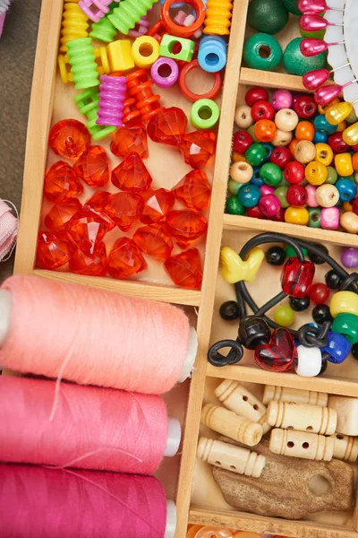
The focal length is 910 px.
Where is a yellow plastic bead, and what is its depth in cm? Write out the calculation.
Position in the image: (241, 266)
Edges: (222, 268), (262, 260)
Apparent size = √((262 − 222)² + (268 − 260)²) = 41 px
Real size ≈ 1.6 cm
Distance from the camera = focal length × real size ÷ apparent size = 910 × 1.6 ÷ 41 = 35.5 cm
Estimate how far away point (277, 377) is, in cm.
35.2
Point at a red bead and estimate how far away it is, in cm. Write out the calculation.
Position in the image: (93, 167)
Edges: (92, 146), (95, 187)
Apparent size = √((95 − 92)² + (187 − 146)²) = 41 px
Real size ≈ 1.6 cm
Distance from the camera = focal length × real size ÷ apparent size = 910 × 1.6 ÷ 41 = 35.5 cm
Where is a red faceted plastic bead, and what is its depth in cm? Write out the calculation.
Position in the image: (125, 259)
Edges: (119, 279), (131, 239)
Apparent size = √((131 − 119)² + (279 − 239)²) = 42 px
Real size ≈ 1.6 cm
Distance from the camera = focal length × real size ÷ apparent size = 910 × 1.6 ÷ 42 = 34.7 cm
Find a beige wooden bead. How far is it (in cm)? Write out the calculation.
Position in the image: (302, 417)
Edges: (268, 412), (336, 422)
Apparent size = √((336 − 268)² + (422 − 412)²) = 69 px
Real size ≈ 2.7 cm
Distance from the camera = focal length × real size ÷ apparent size = 910 × 2.7 ÷ 69 = 35.6 cm
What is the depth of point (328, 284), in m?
0.373
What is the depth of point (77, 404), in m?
0.323
